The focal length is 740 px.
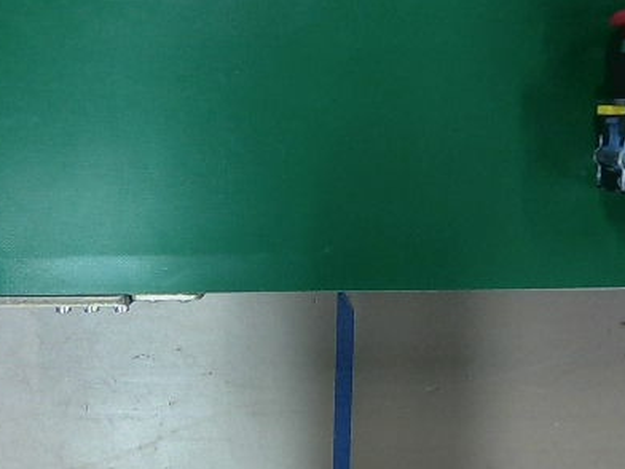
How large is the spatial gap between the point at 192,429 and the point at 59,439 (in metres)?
0.079

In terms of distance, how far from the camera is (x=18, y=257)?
0.348 metres

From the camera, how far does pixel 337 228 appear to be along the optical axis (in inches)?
13.90

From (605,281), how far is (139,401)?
26.2cm

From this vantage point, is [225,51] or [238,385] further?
[238,385]

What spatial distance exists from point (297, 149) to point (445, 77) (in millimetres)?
76

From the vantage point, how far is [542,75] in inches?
13.90

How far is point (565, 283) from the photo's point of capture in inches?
14.09

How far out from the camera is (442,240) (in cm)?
35.5

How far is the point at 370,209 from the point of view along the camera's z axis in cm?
35.3

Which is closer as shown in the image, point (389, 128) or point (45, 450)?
point (389, 128)

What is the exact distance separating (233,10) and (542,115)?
151mm

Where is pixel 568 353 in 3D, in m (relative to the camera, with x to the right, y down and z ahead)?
(0.149, 0.069, 0.431)

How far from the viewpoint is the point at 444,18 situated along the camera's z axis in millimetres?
349

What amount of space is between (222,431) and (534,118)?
24.3 cm

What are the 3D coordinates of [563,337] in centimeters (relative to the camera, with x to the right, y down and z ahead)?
(14.5, 6.0, 43.0)

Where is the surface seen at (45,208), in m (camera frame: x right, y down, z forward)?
(-0.126, -0.012, 0.347)

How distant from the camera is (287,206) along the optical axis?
0.352 m

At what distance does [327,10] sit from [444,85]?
6.3 cm

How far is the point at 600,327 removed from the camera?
1.413 ft

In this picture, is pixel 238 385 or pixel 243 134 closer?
pixel 243 134
